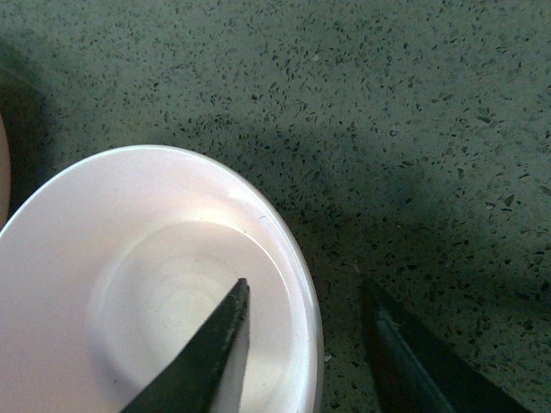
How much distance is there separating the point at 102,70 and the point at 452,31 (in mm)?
174

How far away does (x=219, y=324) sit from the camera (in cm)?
7.7

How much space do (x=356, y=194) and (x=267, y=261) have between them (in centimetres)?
4.3

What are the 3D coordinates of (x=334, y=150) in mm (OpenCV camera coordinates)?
(24, -25, 140)

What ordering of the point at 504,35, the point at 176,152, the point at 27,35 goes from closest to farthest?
the point at 176,152, the point at 504,35, the point at 27,35

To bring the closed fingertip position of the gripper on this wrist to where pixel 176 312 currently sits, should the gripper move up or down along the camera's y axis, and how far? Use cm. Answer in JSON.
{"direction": "down", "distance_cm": 1.9}

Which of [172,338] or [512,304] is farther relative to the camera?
[172,338]

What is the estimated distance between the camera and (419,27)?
14.4 cm

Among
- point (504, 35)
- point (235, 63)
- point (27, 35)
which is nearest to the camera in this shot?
point (504, 35)

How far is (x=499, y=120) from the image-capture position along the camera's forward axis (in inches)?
4.95

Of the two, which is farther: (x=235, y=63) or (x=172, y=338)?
(x=235, y=63)

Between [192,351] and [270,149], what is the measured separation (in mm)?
97

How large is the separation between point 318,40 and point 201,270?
115 mm

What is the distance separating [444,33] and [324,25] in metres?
0.05

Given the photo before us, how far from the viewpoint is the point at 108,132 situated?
17.2 centimetres

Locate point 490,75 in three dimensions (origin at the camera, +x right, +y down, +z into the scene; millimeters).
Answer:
(83, -52, 131)

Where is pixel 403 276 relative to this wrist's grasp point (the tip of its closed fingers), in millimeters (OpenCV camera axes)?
(38, 1, 22)

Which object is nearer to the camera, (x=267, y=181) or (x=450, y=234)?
(x=450, y=234)

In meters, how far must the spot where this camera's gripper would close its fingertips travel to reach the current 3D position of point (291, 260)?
0.02

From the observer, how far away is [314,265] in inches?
5.14

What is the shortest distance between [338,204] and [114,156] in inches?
3.24

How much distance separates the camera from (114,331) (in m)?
0.14

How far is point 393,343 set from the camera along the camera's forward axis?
78 millimetres

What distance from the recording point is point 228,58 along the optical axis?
16.5 cm

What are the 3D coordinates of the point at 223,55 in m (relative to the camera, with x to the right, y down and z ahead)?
(-0.026, -0.076, 0.167)

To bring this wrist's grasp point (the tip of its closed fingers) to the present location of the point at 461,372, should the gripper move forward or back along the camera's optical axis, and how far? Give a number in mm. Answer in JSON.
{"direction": "back", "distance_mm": 36}

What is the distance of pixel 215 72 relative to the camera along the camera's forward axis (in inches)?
6.50
